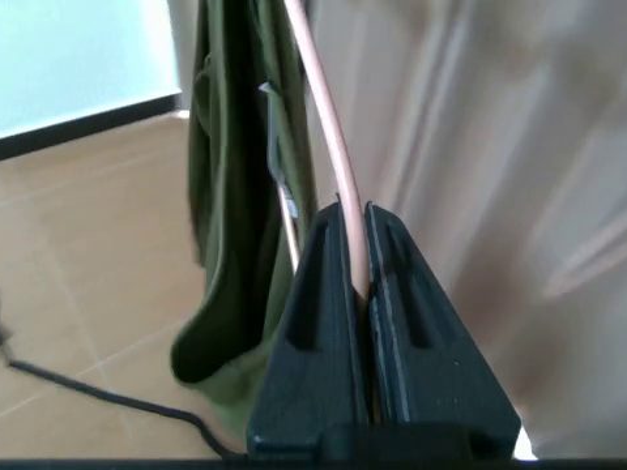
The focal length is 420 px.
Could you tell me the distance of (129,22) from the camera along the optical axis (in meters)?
1.718

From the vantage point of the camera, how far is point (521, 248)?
0.879 m

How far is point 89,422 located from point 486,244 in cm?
105.1

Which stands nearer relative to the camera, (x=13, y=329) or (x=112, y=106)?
(x=13, y=329)

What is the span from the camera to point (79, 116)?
181.7 centimetres

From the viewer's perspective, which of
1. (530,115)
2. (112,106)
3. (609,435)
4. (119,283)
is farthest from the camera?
(112,106)

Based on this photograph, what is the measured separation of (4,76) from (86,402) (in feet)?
4.137

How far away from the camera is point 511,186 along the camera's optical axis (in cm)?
82.4

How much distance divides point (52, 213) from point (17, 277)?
0.896 ft

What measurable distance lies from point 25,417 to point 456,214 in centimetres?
116.3

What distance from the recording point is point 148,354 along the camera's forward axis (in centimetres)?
119.3

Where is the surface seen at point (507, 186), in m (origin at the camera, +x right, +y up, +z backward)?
(0.384, 0.096, -0.833)

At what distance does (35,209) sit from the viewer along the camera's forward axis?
153.3 centimetres

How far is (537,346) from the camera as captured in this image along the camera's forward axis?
3.274ft

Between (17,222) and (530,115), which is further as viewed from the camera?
(17,222)

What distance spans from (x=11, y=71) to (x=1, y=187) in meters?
0.432

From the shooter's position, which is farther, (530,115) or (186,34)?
(186,34)

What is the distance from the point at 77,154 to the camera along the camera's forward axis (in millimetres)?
1727

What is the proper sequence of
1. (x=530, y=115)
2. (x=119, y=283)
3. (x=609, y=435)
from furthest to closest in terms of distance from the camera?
(x=119, y=283) → (x=609, y=435) → (x=530, y=115)

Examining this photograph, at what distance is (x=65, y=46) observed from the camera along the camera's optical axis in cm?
164.8

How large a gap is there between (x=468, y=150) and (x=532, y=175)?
0.442ft

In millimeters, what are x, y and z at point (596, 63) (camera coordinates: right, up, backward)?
(412, 250, -607)

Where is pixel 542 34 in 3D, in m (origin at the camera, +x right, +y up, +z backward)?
(0.355, 0.311, -0.648)
